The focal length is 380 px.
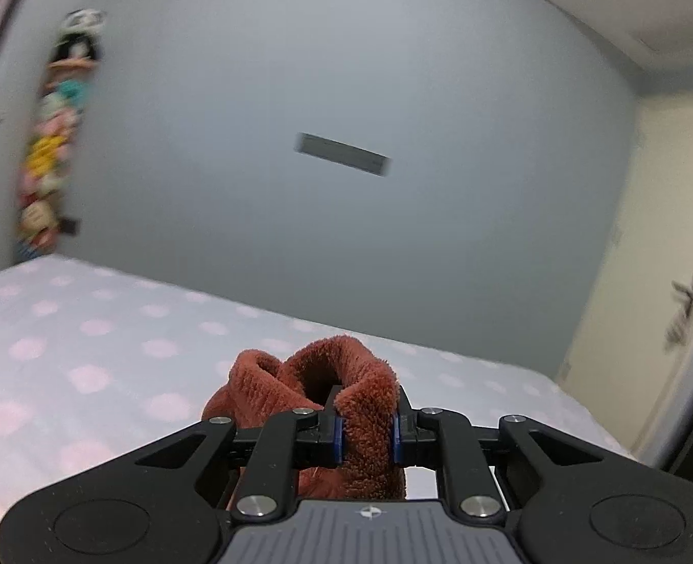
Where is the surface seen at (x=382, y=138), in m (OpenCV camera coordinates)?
(0.144, -0.599, 1.509)

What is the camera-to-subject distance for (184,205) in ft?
4.71

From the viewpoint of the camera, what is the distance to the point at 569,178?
1664mm

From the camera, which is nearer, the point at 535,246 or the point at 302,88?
the point at 302,88

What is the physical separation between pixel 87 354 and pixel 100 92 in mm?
1379

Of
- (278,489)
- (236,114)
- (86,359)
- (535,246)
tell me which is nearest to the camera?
(278,489)

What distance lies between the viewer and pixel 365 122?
1484mm

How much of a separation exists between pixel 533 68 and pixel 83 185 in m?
2.14

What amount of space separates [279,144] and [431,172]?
64.7 centimetres

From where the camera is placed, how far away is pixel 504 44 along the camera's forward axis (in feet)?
4.82

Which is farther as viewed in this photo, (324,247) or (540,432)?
(324,247)

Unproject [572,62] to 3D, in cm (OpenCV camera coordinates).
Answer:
(117.4, -120.5, 151.9)

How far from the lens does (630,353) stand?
4.901 feet

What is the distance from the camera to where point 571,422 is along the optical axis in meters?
0.76

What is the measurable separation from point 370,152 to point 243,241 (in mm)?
631

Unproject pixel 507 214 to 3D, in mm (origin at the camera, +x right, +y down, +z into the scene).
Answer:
(745, -324, 1656)

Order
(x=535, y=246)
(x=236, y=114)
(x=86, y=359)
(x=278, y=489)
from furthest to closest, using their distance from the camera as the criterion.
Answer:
(x=535, y=246), (x=236, y=114), (x=86, y=359), (x=278, y=489)

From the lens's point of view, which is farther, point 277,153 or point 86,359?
point 277,153

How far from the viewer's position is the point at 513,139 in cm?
158.2

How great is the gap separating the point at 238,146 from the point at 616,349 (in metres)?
2.04

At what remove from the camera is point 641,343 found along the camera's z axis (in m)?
1.45

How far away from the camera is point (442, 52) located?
1451 mm

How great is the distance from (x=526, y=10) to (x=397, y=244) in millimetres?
1444
